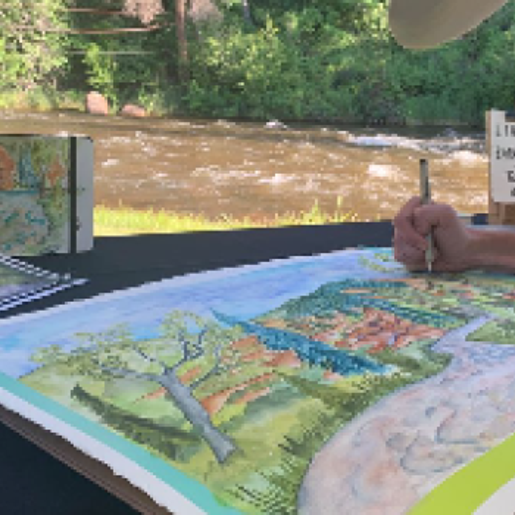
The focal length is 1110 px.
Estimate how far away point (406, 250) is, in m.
1.369
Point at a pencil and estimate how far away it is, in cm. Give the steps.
Position in the image: (424, 202)
Edge pixels: (423, 159), (430, 271)
Size in pixels = sqrt((430 - 423)^2 + (271 - 159)^2) = 112 px
Actual size: about 14.0 cm
Depth = focal length * actual size / size in pixels = 1110 * 14.0 / 112 = 138.8 cm
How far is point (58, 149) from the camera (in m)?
1.387
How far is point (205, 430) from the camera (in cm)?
110.2
